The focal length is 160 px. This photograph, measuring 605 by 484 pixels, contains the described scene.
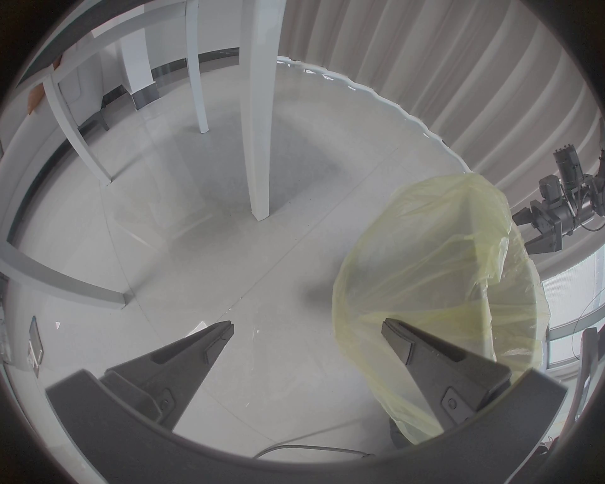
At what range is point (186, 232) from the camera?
281 mm

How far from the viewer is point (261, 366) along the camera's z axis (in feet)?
0.725

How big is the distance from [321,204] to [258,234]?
0.520ft

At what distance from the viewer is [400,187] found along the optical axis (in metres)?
0.462

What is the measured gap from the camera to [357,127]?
22.19 inches

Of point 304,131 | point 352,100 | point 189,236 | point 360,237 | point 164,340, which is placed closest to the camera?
point 164,340

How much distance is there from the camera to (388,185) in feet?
1.455

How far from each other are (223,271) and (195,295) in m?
0.066

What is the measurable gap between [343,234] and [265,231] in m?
0.164

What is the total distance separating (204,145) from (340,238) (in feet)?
1.475

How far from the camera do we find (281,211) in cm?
33.7

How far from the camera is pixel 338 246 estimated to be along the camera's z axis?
33.1cm

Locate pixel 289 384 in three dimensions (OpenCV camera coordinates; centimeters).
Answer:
(-2.1, 23.3, 21.5)

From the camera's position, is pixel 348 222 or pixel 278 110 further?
pixel 278 110

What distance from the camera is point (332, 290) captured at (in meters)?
0.294

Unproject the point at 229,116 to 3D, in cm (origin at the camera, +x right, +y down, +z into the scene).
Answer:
(-25.6, -44.4, 45.2)

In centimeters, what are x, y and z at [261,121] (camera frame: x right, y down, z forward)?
(-4.3, -13.0, 14.5)

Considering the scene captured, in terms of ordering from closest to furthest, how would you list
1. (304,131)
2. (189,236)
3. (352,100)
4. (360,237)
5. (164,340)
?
1. (164,340)
2. (189,236)
3. (360,237)
4. (304,131)
5. (352,100)

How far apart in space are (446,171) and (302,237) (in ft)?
2.865

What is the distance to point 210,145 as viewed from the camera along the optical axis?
382mm

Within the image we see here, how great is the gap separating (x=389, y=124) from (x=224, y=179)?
0.860 m

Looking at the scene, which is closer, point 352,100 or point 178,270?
point 178,270

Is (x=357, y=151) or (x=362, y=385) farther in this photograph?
(x=357, y=151)
